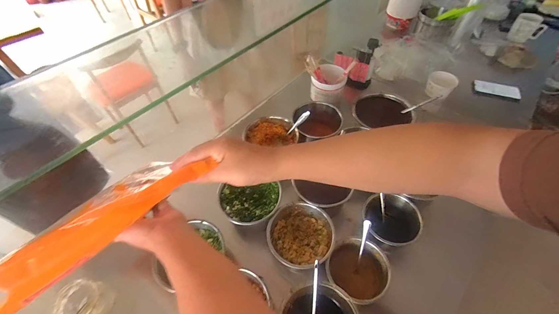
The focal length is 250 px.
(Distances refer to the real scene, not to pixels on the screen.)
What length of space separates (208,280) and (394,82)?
958 millimetres

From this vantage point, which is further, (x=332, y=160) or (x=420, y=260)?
(x=420, y=260)

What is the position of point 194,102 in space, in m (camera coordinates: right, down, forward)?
(-0.636, -0.408, 1.859)

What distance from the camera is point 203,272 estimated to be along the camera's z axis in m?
0.323

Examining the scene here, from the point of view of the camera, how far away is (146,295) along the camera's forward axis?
0.680 meters

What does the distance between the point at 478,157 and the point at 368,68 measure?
765 mm

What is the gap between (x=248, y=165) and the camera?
0.317m

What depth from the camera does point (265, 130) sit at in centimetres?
75.7

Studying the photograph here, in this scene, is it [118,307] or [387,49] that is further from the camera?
[387,49]

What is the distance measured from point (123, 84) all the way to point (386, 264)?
1636mm

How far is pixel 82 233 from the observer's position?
0.262m

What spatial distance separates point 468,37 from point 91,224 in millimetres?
1436

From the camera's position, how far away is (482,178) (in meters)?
0.248

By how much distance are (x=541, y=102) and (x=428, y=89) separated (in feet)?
3.716

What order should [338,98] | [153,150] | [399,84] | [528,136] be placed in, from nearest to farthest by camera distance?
[528,136]
[338,98]
[399,84]
[153,150]

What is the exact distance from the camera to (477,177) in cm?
25.0

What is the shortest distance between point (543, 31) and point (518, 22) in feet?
0.557

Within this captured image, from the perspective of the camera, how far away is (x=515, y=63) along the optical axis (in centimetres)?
98.8

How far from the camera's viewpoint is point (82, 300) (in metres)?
0.567

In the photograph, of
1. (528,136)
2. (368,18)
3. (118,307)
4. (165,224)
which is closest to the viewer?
(528,136)

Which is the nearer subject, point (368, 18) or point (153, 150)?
point (368, 18)

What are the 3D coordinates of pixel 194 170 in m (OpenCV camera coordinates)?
(-0.112, 0.017, 0.325)

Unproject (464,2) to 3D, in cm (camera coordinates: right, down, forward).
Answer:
(92.4, -77.6, 124.6)
